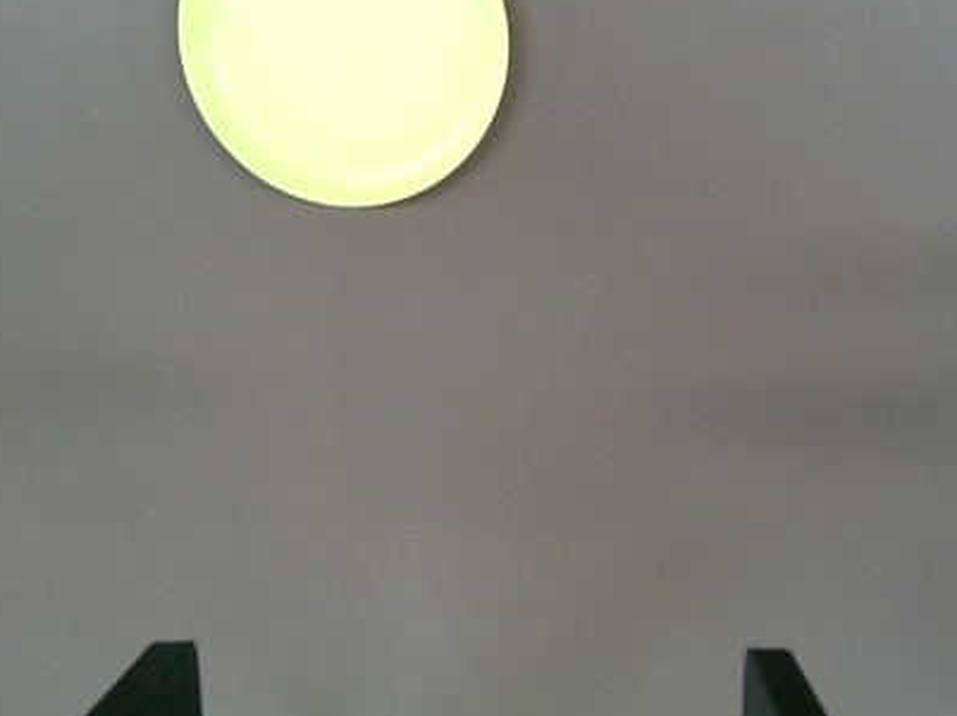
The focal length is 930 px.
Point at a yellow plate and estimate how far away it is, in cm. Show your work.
Pixel: (342, 34)
Edges: (180, 35), (507, 35)
Apparent span = 507 - 180 = 327 px
True span ≈ 18.5 cm
Distance from the camera = focal length · true span / apparent span = 930 · 18.5 / 327 = 52.6 cm
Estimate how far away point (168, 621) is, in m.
0.663
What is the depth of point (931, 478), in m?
0.630
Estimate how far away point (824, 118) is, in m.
0.551
